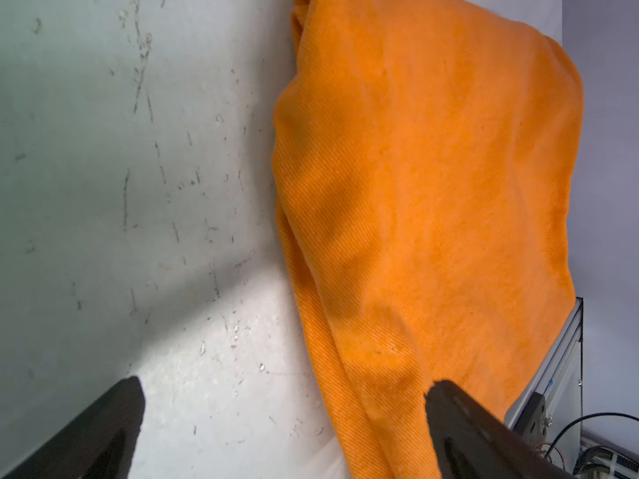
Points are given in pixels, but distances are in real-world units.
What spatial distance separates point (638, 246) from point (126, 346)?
0.623 m

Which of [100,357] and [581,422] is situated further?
[581,422]

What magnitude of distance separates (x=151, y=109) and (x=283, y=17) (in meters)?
0.069

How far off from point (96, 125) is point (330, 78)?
0.081 m

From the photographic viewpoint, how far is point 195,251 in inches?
4.31

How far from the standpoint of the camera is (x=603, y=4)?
388 millimetres

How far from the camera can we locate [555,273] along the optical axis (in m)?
0.291

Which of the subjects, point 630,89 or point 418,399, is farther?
point 630,89

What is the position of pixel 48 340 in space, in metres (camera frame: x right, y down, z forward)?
(-0.082, 0.029, 0.083)

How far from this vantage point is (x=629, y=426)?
1.906ft

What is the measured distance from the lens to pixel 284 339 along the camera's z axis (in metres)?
0.141

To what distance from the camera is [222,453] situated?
0.126 metres

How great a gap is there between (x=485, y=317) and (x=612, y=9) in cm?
43.6

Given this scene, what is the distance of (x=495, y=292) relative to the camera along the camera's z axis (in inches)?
8.67

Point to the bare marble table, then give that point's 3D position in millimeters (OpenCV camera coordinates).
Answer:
(56, 151), at (-78, -25, 80)

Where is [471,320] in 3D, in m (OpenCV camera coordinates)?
(0.094, 0.047, 0.197)

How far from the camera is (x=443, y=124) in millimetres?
166

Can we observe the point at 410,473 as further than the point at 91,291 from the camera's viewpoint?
Yes
